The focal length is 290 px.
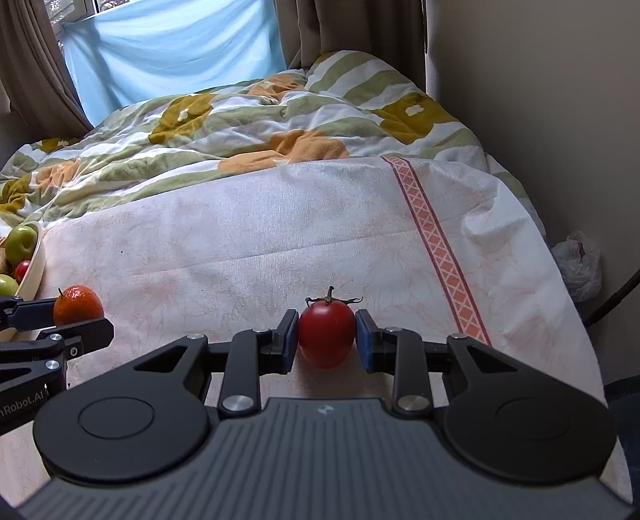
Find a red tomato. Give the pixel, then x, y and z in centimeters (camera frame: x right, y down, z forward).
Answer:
[326,339], at (0.1, 4.1, 12.5)

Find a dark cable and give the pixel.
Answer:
(612, 300)

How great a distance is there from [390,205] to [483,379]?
18.3 centimetres

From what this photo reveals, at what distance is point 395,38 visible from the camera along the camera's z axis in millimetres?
1010

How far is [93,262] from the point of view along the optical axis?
225mm

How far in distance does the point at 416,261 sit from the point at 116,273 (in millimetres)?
245

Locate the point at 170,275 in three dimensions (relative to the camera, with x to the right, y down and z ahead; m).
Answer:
(-0.118, 0.023, 0.207)

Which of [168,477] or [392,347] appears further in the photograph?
[392,347]

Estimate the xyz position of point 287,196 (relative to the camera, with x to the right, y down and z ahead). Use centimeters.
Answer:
(-3.2, -4.3, 25.5)

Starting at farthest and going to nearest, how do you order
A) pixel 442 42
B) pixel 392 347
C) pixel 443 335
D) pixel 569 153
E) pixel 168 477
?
pixel 442 42
pixel 569 153
pixel 443 335
pixel 392 347
pixel 168 477

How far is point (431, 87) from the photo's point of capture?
43.65 inches

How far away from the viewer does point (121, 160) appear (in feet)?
2.499

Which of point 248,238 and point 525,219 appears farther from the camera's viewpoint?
point 248,238

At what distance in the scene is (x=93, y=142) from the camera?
946 mm

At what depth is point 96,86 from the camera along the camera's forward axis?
41.99 inches

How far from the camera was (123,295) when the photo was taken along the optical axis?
0.197 m

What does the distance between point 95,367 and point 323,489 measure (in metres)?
0.209

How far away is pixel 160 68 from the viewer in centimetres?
111.0

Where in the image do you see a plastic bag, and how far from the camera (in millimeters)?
(579, 263), 456 millimeters

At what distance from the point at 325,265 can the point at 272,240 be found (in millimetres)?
48
